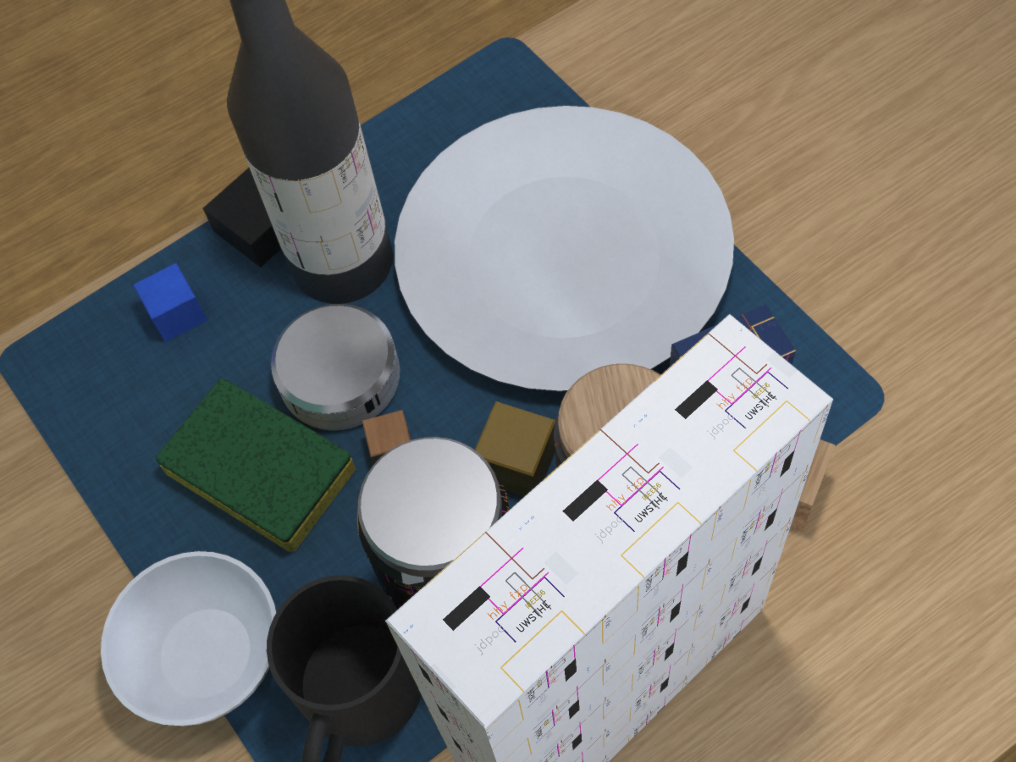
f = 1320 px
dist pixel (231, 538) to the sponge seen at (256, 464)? about 5.2 centimeters
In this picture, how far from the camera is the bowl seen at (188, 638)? about 84.3 centimeters
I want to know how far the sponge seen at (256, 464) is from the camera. about 87.4 centimeters
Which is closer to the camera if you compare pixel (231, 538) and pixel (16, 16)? pixel (231, 538)
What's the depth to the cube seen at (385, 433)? about 87.5 centimeters
